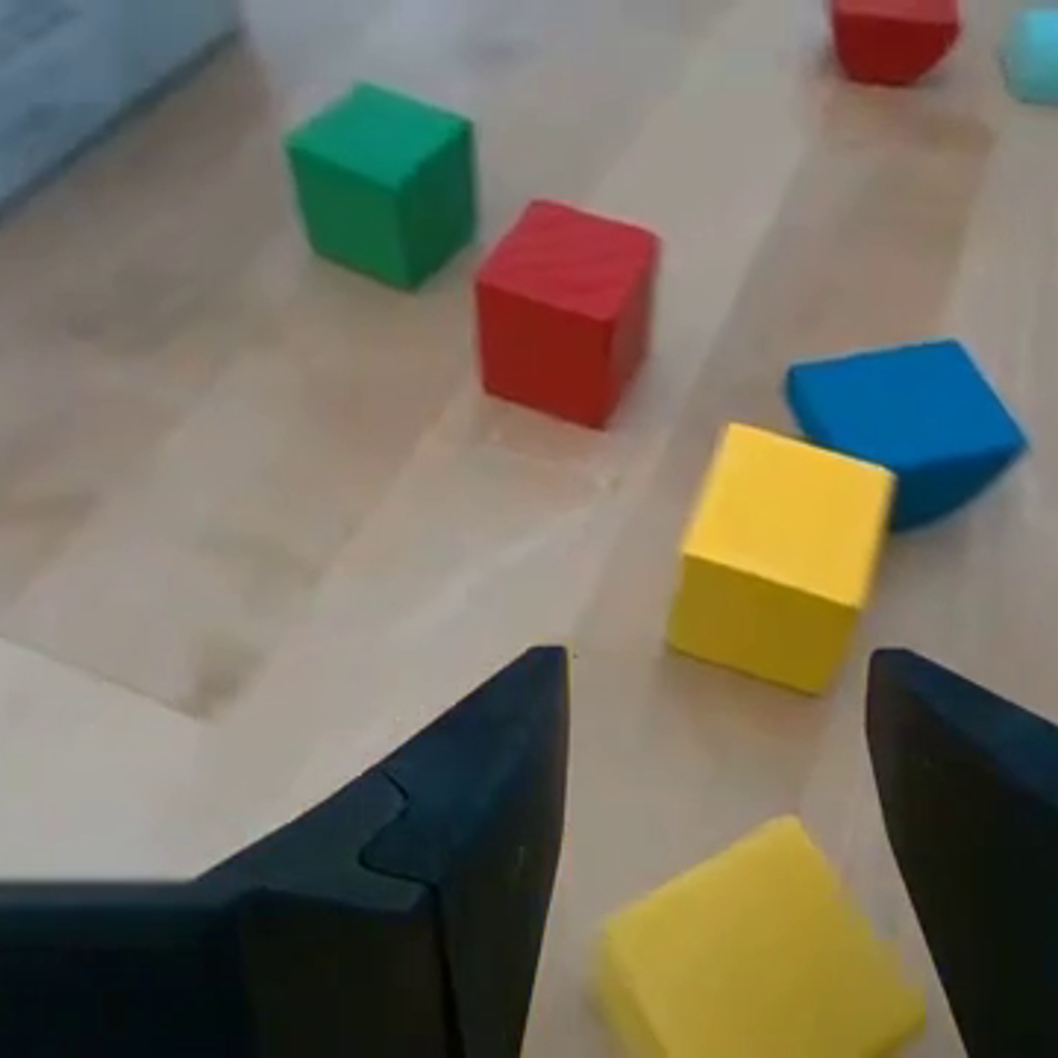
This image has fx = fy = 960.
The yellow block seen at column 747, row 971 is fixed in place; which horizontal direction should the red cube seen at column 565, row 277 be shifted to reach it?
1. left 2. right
2.
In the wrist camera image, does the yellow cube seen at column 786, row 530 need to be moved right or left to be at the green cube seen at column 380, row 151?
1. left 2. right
1.
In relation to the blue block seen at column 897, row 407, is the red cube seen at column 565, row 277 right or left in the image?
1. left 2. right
1.
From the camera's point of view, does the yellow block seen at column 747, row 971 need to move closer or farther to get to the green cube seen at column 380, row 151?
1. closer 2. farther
2.
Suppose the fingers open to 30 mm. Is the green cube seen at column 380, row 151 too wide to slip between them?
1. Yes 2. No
1.
